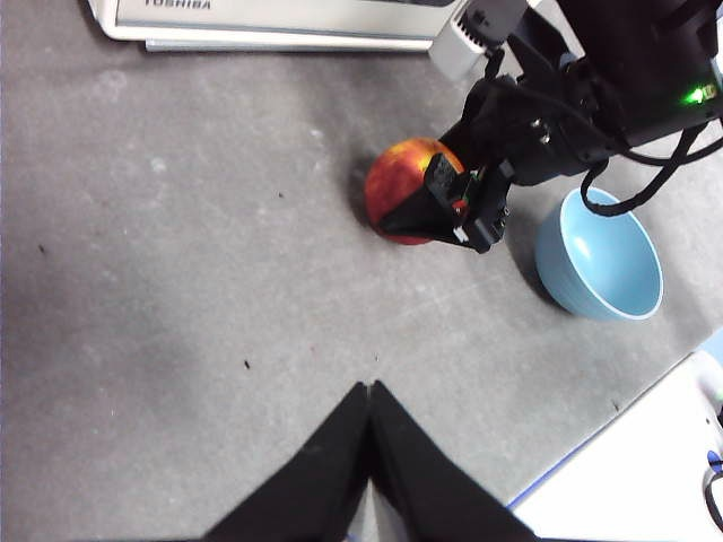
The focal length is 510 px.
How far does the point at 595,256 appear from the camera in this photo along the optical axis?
1.629ft

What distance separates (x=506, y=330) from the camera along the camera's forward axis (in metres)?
0.421

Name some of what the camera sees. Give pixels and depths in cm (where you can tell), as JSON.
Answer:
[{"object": "apple", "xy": [401, 180], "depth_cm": 35.5}, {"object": "blue bowl", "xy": [599, 254], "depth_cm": 49.5}, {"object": "oven", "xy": [281, 15]}]

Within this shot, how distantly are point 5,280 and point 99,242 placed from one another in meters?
0.049

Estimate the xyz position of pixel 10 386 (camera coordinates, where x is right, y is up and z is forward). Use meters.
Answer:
(-0.171, -0.055, 0.245)

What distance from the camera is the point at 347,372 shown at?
335 mm

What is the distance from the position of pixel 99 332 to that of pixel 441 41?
244 mm

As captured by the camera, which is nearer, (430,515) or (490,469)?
(430,515)

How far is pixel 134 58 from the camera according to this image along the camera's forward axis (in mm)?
349

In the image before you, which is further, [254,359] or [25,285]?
[254,359]

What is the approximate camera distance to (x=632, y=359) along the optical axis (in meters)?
0.485

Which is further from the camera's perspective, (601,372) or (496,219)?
(601,372)

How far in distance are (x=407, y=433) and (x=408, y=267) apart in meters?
0.306

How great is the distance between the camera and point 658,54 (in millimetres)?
253

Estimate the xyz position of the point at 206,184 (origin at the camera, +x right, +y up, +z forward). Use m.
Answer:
(-0.108, 0.057, 0.338)

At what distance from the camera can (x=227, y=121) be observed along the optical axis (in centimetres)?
36.7

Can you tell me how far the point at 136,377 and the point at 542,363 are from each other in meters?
0.308

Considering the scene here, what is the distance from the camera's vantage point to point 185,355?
0.952 feet
